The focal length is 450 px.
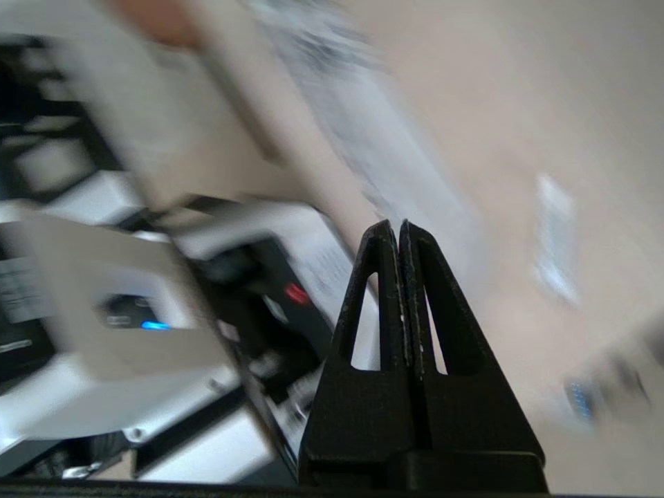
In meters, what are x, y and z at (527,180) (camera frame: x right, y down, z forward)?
(0.135, -0.048, 0.299)

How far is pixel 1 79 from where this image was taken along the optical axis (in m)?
0.530

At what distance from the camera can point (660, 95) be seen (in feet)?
0.946

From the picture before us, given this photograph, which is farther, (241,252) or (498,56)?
(241,252)

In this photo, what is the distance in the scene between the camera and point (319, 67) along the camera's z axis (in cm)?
34.5

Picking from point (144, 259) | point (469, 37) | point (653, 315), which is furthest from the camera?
point (144, 259)

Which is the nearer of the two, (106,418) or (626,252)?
(626,252)

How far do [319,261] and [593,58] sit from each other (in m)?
0.643

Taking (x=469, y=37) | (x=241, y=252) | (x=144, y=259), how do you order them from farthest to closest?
1. (x=241, y=252)
2. (x=144, y=259)
3. (x=469, y=37)

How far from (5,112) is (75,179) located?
111mm

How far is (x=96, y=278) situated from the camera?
366 millimetres

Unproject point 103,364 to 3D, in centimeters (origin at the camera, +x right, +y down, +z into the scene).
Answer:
(-14.9, 7.6, 29.9)

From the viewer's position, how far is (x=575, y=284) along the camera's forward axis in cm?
28.2

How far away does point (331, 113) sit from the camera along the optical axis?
337 mm

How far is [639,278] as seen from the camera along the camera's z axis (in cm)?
27.5

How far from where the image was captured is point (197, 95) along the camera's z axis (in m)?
1.349

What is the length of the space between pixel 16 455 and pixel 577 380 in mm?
515

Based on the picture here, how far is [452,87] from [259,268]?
67.2cm

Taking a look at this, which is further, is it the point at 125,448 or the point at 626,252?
the point at 125,448

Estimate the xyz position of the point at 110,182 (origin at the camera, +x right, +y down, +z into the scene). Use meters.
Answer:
(-0.267, -0.081, 0.552)

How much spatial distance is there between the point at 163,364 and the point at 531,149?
32.9cm

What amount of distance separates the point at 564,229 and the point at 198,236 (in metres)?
0.784

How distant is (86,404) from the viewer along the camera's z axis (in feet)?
0.983
